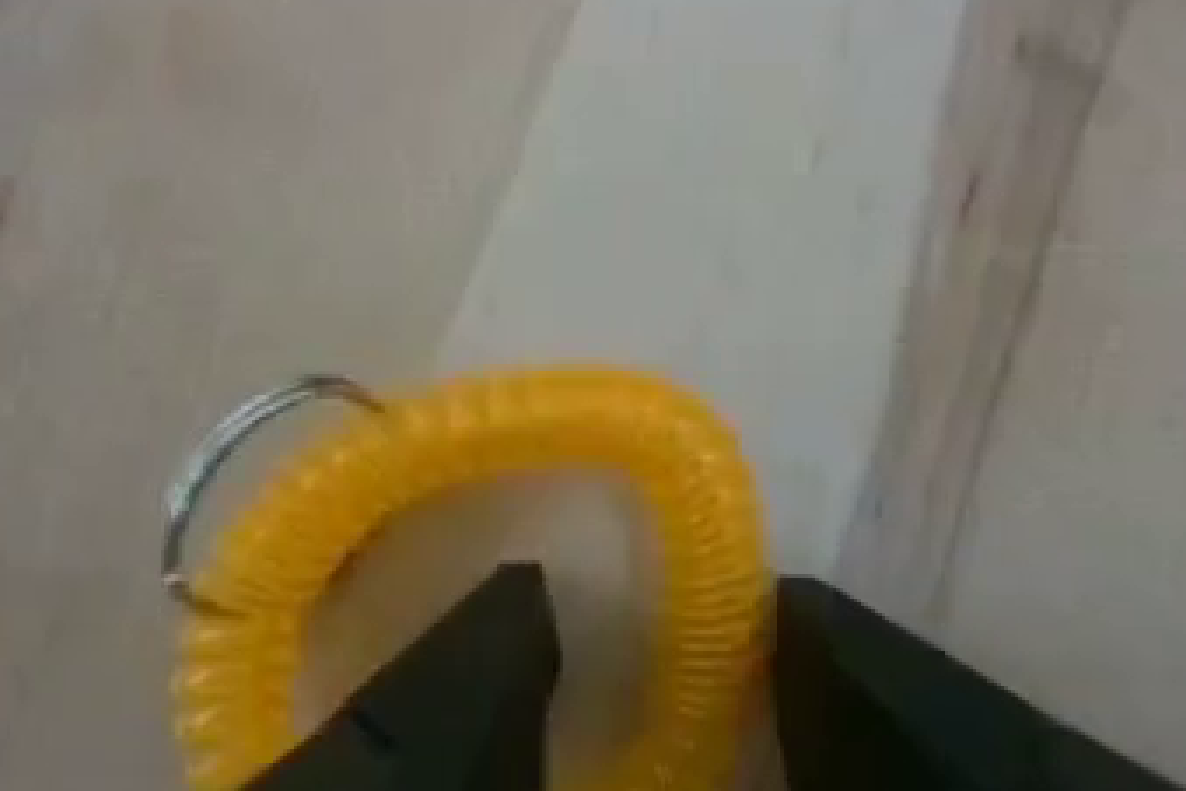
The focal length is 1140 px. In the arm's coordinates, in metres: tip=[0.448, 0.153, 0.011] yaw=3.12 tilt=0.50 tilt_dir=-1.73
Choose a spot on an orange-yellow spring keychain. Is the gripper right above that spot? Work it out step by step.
Orange-yellow spring keychain: pixel (463, 432)
Spot straight below the gripper: (667, 621)
Gap right in the image ≈ -0.019 m
Gap up in the image ≈ 0.017 m
Image right, in the arm's axes = (cos(yaw), sin(yaw)) = (cos(3.12), sin(3.12)) = (-1.000, 0.022)
Image up, in the arm's axes = (-sin(yaw), cos(yaw)) = (-0.022, -1.000)
Move = gap right * image right + gap up * image up = -0.019 * (-1.000, 0.022) + 0.017 * (-0.022, -1.000) = (0.019, -0.017) m
Target = tip + move = (0.448, 0.153) + (0.019, -0.017) = (0.467, 0.136) m
Length of the move = sqrt(0.019^2 + (-0.017)^2) = 0.025 m
Lined up (within 0.02 m)? 0.025 >= 0.02, so no
